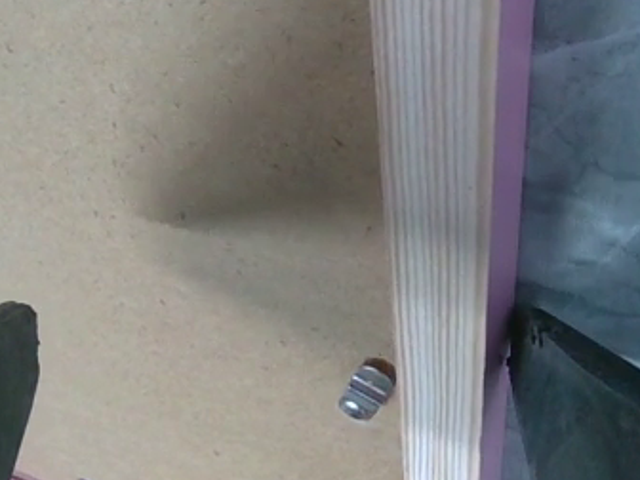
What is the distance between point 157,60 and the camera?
0.142 meters

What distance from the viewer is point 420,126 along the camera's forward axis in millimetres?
111

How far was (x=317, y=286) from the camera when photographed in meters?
0.165

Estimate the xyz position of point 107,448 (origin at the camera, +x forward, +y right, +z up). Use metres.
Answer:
(0.263, -0.068, -0.066)

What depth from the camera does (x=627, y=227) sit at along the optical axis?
12.8 cm

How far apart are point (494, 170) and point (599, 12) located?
2.4 centimetres

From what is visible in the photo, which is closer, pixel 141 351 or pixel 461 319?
pixel 461 319

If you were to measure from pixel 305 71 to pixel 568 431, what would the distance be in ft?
0.217

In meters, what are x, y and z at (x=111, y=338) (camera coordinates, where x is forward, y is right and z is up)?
(0.215, -0.054, -0.025)

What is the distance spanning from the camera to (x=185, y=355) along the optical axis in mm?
204

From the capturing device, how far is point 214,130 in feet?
0.485

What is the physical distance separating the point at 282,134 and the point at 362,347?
53mm

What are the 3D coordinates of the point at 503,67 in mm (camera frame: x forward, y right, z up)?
(106, 23, 22)

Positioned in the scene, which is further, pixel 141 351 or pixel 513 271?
pixel 141 351

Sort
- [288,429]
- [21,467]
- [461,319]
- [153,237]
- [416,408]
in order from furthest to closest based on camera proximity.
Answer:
[21,467] → [288,429] → [153,237] → [416,408] → [461,319]

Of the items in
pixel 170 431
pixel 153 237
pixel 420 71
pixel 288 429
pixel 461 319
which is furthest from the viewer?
pixel 170 431

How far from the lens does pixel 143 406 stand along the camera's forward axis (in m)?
0.232

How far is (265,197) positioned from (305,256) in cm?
1.5

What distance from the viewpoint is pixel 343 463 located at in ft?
0.677

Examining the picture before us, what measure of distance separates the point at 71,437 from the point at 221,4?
186 millimetres

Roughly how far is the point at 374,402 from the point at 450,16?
101 mm

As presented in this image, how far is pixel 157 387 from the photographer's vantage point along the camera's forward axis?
0.222 m

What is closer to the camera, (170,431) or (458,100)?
(458,100)
